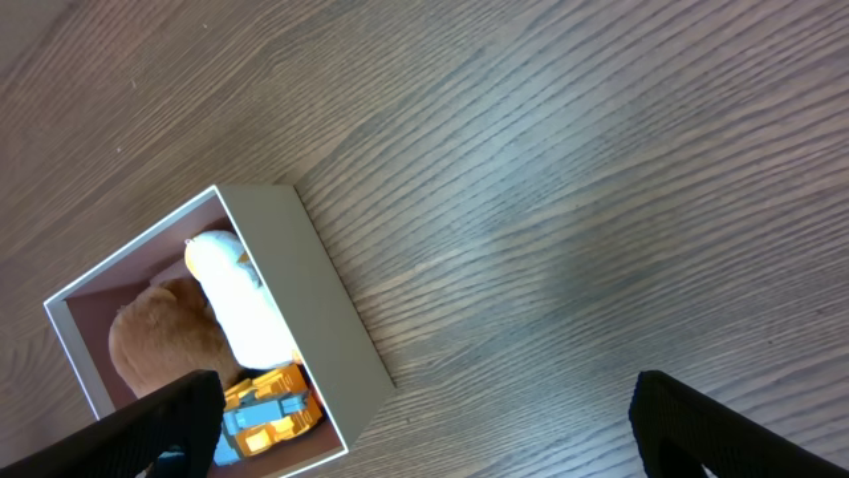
The brown plush near (166,333) lies ahead of the gripper tips, along the gripper axis, by 7.8 inches.
The gap from the gripper tips to the box near (260,210) is around 9.7 inches.
Measured left/right from the fingertips, the brown plush near (166,333) sits 7.8 inches left.
